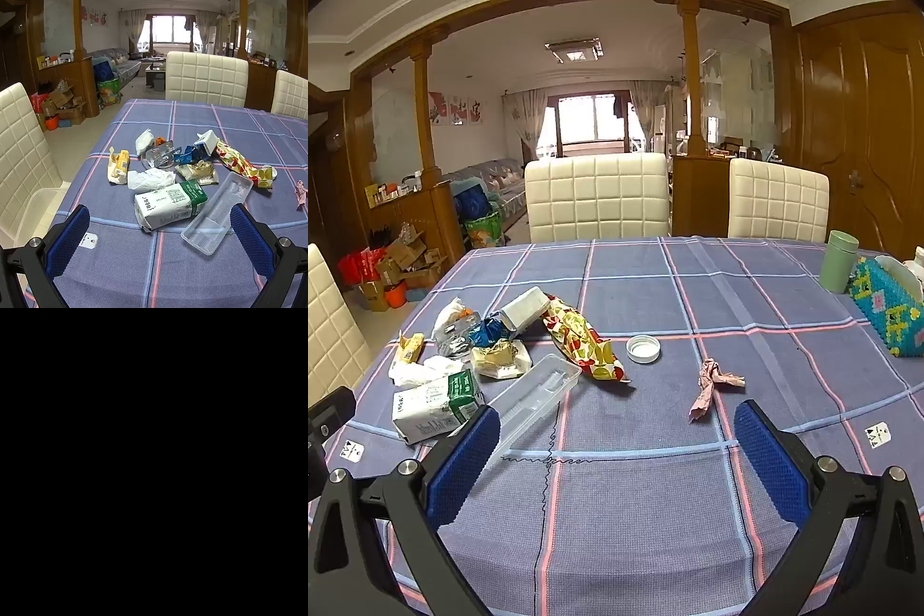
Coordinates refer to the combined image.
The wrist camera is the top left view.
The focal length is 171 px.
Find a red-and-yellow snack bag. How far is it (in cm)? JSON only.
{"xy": [242, 164], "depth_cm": 32.9}
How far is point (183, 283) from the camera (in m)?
0.18
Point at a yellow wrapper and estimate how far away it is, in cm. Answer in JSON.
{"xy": [118, 166], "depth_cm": 32.9}
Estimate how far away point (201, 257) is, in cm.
21.2
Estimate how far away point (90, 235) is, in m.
0.23
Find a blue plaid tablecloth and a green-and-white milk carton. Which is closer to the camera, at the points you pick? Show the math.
Blue plaid tablecloth: pixel (160, 273), depth ≈ 19.5 cm
Green-and-white milk carton: pixel (170, 205), depth ≈ 23.8 cm
Depths: 19.5 < 23.8
Closer to the camera: blue plaid tablecloth
